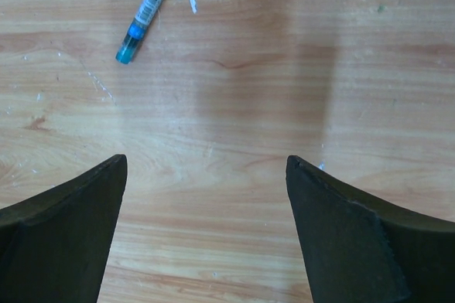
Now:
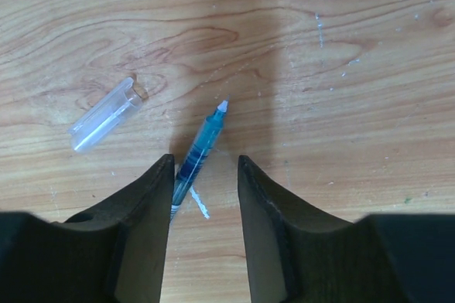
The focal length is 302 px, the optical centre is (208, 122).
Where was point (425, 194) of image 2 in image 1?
[398, 2]
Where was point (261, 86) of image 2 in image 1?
out of view
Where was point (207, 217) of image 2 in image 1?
[194, 11]
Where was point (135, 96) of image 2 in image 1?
out of view
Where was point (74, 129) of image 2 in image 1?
out of view
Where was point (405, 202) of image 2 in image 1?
[378, 10]
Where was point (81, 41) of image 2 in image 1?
out of view
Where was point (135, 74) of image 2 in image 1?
out of view
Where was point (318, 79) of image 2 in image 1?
out of view
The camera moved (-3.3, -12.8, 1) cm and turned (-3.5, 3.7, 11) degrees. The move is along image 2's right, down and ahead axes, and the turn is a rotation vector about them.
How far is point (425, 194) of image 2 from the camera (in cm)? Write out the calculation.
In image 1: (398, 2)
Lens distortion: small
Corrected for the turn = (398, 2) rotated by (3.5, -3.7, -11) degrees = (349, -48)
Shift in y = -48 - 194 = -242 px
Pixels from centre = -48 - 122 = -170 px
Depth = (focal length * move down - pixels from centre * move ahead) / shift = (302 * (-12.8) - (-170) * 1) / (-242) = (-3865.6 - (-170)) / (-242) = -3695.6 / (-242) = 15.3 cm
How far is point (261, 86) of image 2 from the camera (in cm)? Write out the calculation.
In image 1: out of view, so can't triangulate
Depth by eye ~ 13.4 cm
